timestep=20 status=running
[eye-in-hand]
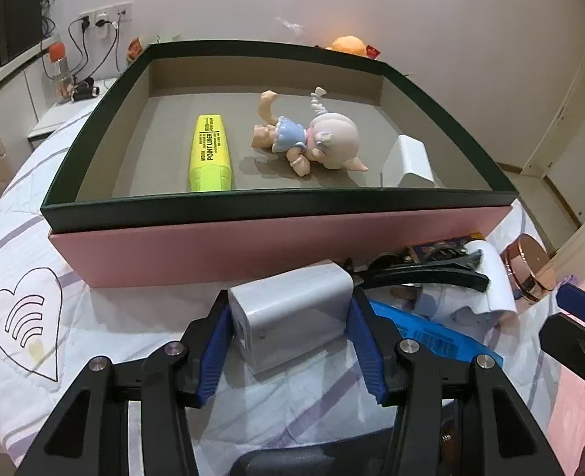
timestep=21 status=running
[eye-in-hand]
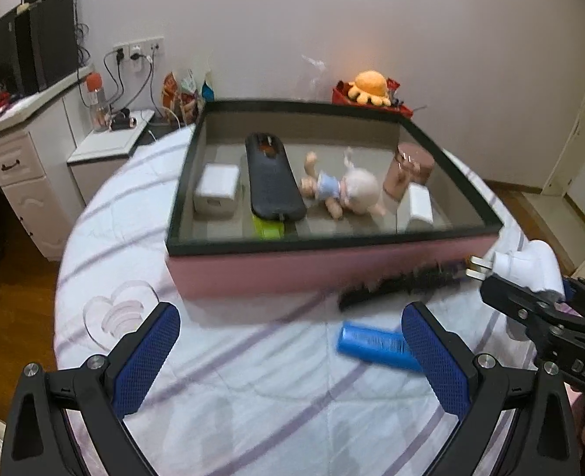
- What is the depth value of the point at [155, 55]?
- Its depth is about 85.4 centimeters.
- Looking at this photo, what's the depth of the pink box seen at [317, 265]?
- I'd estimate 17.6 centimeters.
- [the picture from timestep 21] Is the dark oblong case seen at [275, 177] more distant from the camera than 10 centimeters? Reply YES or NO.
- YES
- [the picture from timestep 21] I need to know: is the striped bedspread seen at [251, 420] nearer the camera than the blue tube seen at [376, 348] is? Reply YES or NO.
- YES
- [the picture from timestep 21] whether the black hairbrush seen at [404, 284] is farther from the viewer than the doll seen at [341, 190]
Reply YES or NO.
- NO
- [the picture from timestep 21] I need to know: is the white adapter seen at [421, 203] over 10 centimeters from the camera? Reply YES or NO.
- YES
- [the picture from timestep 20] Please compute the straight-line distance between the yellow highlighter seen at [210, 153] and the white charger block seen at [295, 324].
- That's roughly 12.0 centimeters.
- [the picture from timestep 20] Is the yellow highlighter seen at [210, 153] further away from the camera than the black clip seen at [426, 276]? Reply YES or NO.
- YES
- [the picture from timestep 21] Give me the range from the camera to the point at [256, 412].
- 13.5 centimeters or so.
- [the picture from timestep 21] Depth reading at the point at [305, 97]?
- It's roughly 105.9 centimeters from the lens.
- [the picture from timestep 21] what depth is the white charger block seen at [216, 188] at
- The depth is 23.1 centimeters.
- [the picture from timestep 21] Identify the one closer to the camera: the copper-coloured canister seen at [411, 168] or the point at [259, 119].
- The closer one is the copper-coloured canister seen at [411, 168].
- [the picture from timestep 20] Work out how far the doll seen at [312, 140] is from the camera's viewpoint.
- It's 17.0 centimeters away.
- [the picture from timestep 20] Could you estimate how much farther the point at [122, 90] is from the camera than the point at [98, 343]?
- It's 5.1 centimeters farther away.
